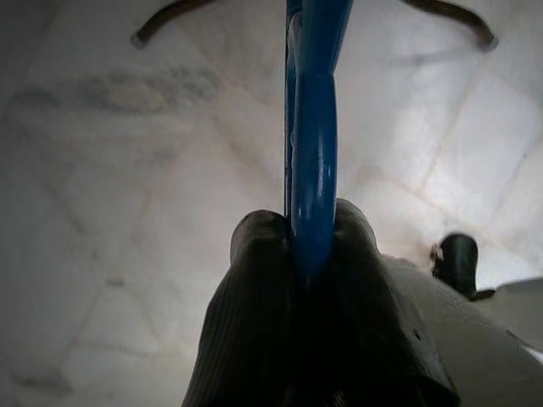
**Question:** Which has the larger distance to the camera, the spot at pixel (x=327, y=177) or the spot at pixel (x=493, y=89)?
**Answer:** The spot at pixel (x=493, y=89)

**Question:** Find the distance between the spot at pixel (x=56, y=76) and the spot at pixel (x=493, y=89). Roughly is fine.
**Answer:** 80 centimeters

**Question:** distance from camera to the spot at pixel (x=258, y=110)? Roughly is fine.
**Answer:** 63 centimeters

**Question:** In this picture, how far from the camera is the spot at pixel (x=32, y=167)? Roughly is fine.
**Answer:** 65 centimeters

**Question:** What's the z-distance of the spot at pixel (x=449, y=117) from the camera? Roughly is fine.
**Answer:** 62 centimeters

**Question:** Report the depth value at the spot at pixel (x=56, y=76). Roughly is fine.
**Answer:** 64 centimeters

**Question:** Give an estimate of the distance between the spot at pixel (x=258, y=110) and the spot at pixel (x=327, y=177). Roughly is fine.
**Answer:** 58 centimeters

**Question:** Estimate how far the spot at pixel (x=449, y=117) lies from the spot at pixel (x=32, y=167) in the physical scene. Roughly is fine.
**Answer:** 77 centimeters

